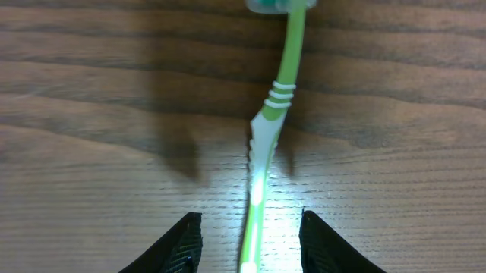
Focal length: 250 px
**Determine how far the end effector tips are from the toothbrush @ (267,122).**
4.0 centimeters.

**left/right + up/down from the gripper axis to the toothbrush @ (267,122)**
0.9 centimeters to the right, 3.6 centimeters up.

